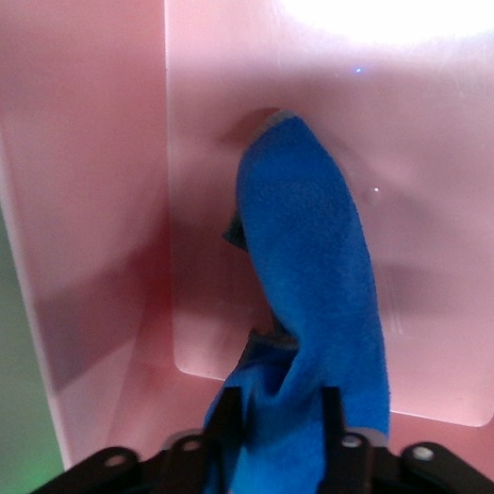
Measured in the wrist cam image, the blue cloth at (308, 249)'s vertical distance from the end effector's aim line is 6.2 cm up.
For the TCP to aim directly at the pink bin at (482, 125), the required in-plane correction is 9.4 cm to the right and 11.8 cm up.
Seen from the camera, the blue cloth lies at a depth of 16.3 cm.
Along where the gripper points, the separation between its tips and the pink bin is 4.5 cm.
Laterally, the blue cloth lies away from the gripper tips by 1.1 cm to the right.
